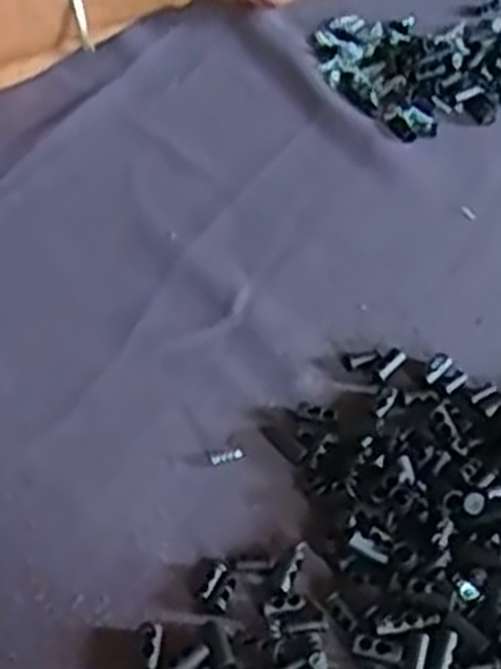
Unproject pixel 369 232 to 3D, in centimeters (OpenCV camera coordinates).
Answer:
(6.2, -5.3, 51.9)

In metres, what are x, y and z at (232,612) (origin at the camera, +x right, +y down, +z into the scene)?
(-0.007, 0.105, 0.364)

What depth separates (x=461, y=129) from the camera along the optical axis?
1.898 feet

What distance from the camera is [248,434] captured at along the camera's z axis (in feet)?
1.404

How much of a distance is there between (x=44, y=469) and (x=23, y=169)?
21.3 centimetres

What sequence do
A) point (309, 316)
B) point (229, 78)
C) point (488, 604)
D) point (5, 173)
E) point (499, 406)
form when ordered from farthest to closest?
point (229, 78)
point (5, 173)
point (309, 316)
point (499, 406)
point (488, 604)

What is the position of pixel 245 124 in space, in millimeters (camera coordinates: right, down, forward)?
(-3, -124, 579)

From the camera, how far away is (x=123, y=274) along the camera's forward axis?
1.609 feet

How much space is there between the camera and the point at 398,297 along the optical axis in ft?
1.590

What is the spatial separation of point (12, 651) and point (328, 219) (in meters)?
0.280

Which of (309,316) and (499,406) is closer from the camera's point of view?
(499,406)

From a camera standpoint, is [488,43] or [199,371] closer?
[199,371]

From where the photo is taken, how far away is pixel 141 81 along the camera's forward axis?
2.021 feet

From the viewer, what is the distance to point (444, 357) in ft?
1.486

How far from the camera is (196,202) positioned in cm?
52.9

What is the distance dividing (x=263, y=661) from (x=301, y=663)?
0.014 meters

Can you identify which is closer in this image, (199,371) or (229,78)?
(199,371)

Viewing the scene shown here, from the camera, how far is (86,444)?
422 mm

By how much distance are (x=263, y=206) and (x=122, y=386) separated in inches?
5.65

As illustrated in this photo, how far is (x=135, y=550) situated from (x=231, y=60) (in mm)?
358

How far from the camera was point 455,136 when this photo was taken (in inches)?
22.59

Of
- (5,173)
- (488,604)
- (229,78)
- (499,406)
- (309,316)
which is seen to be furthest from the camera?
(229,78)

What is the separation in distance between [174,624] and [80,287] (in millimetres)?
189
